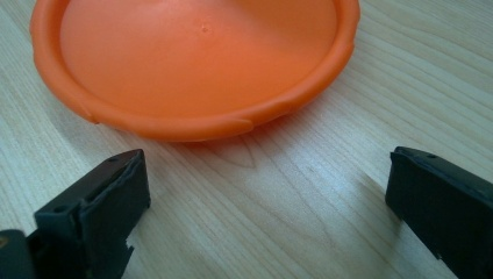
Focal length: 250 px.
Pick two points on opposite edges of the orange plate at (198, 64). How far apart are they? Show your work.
Real size ≈ 11.4 cm
Opposite edges: (38, 70), (341, 70)
Size in the image = 341 - 38 = 303 px
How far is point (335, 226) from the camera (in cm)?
9.3
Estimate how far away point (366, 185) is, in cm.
10.0
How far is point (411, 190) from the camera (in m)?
0.07
